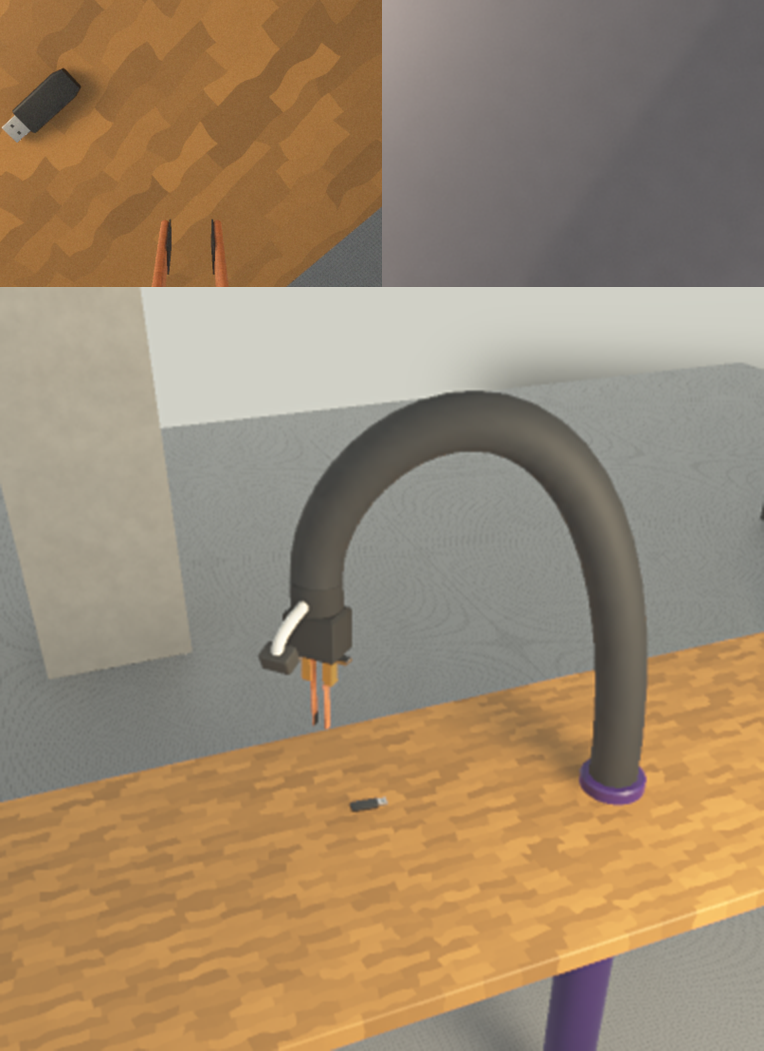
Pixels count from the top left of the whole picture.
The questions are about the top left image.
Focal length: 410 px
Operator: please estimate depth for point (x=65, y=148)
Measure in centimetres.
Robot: It's roughly 24.4 cm from the lens.
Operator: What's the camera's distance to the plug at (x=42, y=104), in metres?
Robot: About 0.229 m.
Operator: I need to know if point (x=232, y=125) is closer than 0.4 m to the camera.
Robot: yes
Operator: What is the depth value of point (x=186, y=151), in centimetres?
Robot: 24.4 cm or so.
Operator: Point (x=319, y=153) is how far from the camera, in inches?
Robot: 9.6 in, roughly.
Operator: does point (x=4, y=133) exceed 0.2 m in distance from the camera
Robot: yes
